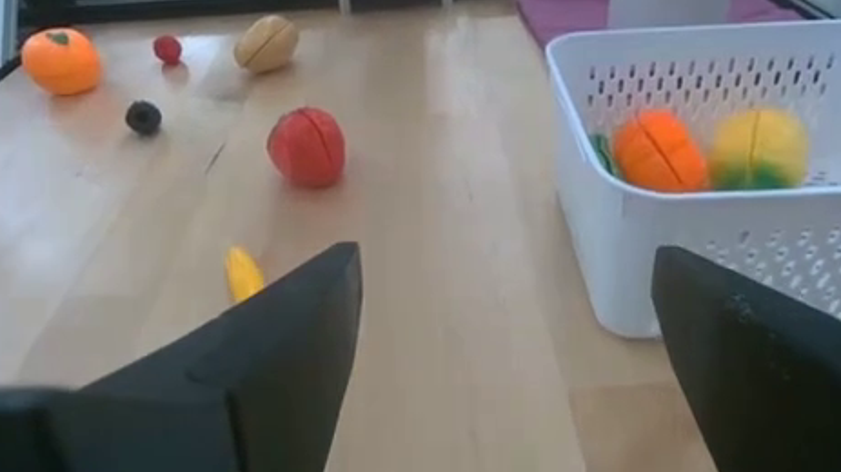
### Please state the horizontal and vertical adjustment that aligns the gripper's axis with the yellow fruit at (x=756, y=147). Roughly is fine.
Right by 0.15 metres, down by 0.03 metres

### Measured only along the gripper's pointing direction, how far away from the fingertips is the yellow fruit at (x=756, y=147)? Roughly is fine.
0.19 metres

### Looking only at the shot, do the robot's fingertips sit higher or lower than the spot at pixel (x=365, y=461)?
Higher

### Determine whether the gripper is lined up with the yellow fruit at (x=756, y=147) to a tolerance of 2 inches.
No

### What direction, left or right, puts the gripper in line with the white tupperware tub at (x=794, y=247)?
Right

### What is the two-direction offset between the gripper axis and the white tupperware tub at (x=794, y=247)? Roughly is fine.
Right by 0.11 metres, down by 0.04 metres

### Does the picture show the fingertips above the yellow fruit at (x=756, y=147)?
No

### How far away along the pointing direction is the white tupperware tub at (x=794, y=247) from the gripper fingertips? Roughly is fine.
0.09 metres

